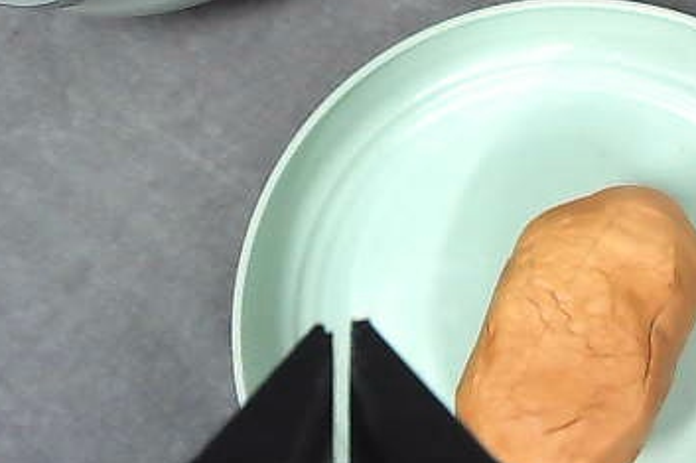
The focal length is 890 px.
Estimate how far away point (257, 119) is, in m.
0.34
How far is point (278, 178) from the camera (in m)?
0.30
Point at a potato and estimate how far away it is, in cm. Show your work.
Pixel: (604, 280)
Endpoints: (491, 300), (674, 373)
Size in the image = sqrt((674 - 491)^2 + (373 - 300)^2) = 197 px
True size ≈ 4.9 cm
Depth = focal length * true size / size in the image = 890 * 4.9 / 197 = 22.1 cm
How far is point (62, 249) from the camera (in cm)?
34.2
